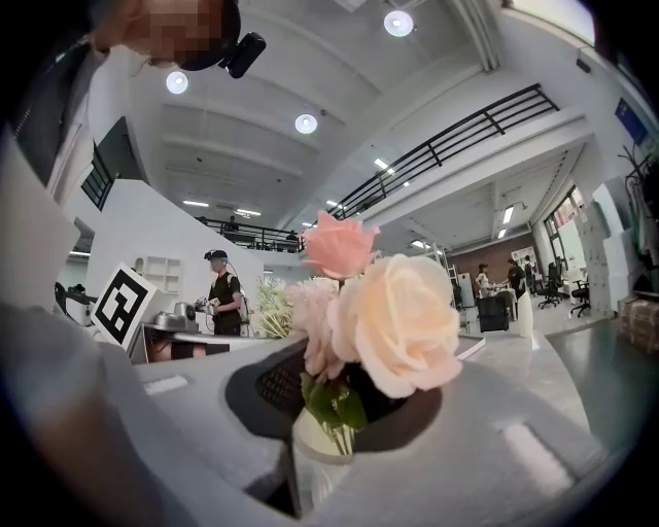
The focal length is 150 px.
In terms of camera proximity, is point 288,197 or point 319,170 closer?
point 319,170

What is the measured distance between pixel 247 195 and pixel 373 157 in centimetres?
584.7

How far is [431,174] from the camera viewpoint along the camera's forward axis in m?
2.21

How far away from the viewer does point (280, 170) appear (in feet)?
19.06

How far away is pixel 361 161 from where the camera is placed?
529.9 cm

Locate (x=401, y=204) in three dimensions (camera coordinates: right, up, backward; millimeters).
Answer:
(1325, 1070, -2795)

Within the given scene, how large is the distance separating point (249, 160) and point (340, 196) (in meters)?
4.20

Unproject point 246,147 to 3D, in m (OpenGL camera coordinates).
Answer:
(-3.163, 4.111, -4.582)

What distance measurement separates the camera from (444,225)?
3751 millimetres

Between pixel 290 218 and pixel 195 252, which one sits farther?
pixel 290 218

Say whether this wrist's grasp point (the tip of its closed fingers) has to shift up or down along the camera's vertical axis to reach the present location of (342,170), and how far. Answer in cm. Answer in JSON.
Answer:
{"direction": "up", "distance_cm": 307.9}

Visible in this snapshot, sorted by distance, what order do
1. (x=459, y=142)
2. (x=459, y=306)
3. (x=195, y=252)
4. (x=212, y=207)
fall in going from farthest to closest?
(x=212, y=207) → (x=459, y=306) → (x=195, y=252) → (x=459, y=142)

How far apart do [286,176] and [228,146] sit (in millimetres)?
2647

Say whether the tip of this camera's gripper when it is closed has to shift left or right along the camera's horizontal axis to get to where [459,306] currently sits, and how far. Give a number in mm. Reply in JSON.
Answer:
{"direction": "right", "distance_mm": 5466}

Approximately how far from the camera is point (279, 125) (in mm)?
4048

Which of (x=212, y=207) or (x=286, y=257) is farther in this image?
(x=212, y=207)

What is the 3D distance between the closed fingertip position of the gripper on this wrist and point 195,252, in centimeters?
377.0

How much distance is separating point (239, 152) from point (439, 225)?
282.02 inches

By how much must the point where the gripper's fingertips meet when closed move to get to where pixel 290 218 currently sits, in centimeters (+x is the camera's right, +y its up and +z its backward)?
(-208.7, 209.7, -743.1)

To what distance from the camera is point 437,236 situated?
4.34 metres

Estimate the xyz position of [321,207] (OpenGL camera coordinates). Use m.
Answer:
(-0.556, 2.656, -7.710)

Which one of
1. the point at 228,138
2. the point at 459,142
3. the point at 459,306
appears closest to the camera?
the point at 459,142

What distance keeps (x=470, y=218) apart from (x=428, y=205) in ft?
7.37

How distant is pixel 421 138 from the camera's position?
8.809 feet

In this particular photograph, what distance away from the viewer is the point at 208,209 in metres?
6.83

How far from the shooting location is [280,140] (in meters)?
4.63

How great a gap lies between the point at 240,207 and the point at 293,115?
530.7 cm
